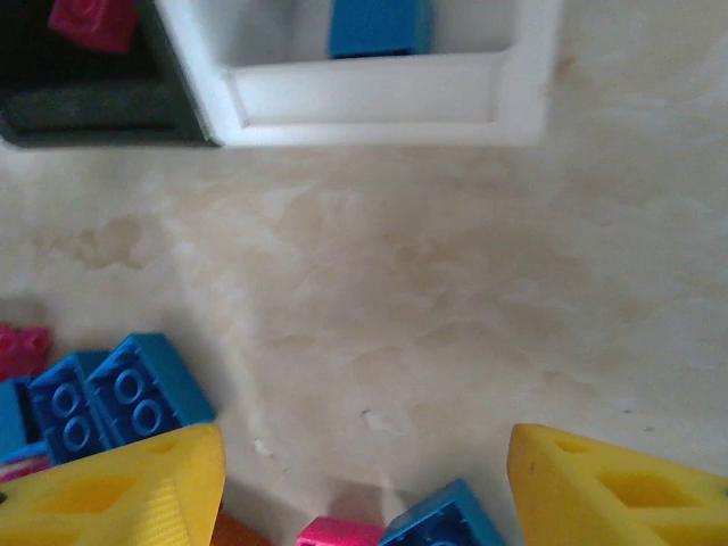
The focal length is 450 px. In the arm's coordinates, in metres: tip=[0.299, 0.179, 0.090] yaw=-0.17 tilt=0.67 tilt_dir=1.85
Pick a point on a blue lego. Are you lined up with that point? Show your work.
Blue lego: at (451, 518)
Going straight down, the gripper lands at: (435, 400)
Offset right in the picture ≈ 0.007 m
Offset up in the picture ≈ -0.034 m
Picture right, in the arm's axes = (cos(yaw), sin(yaw)) = (cos(-0.17), sin(-0.17)) = (0.986, -0.169)
Picture up, in the arm's axes = (-sin(yaw), cos(yaw)) = (0.169, 0.986)
Move = offset right × picture right + offset up × picture up = 0.007 × (0.986, -0.169) + (-0.034) × (0.169, 0.986) = (0.001, -0.035) m
Goal = tip + move = (0.299, 0.179) + (0.001, -0.035) = (0.300, 0.144) m
Distance to move = √(0.001² + (-0.035)²) = 0.035 m
Lined up (within 0.02 m)? 0.035 ≥ 0.02, so no
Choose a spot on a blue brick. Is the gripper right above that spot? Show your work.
Blue brick: at (148, 395)
Going straight down, the gripper lands at: (435, 400)
Offset right in the picture ≈ -0.117 m
Offset up in the picture ≈ 0.000 m
Picture right, in the arm's axes = (cos(yaw), sin(yaw)) = (cos(-0.17), sin(-0.17)) = (0.986, -0.169)
Picture up, in the arm's axes = (-sin(yaw), cos(yaw)) = (0.169, 0.986)
Move = offset right × picture right + offset up × picture up = -0.117 × (0.986, -0.169) + 0.000 × (0.169, 0.986) = (-0.115, 0.020) m
Goal = tip + move = (0.299, 0.179) + (-0.115, 0.020) = (0.184, 0.199) m
Distance to move = √((-0.115)² + 0.020²) = 0.117 m
Lined up (within 0.02 m)? 0.117 ≥ 0.02, so no
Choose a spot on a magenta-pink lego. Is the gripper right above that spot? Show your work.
Magenta-pink lego: at (330, 526)
Going straight down, the gripper lands at: (435, 400)
Offset right in the picture ≈ -0.039 m
Offset up in the picture ≈ -0.045 m
Picture right, in the arm's axes = (cos(yaw), sin(yaw)) = (cos(-0.17), sin(-0.17)) = (0.986, -0.169)
Picture up, in the arm's axes = (-sin(yaw), cos(yaw)) = (0.169, 0.986)
Move = offset right × picture right + offset up × picture up = -0.039 × (0.986, -0.169) + (-0.045) × (0.169, 0.986) = (-0.046, -0.038) m
Goal = tip + move = (0.299, 0.179) + (-0.046, -0.038) = (0.253, 0.141) m
Distance to move = √((-0.046)² + (-0.038)²) = 0.060 m
Lined up (within 0.02 m)? 0.060 ≥ 0.02, so no
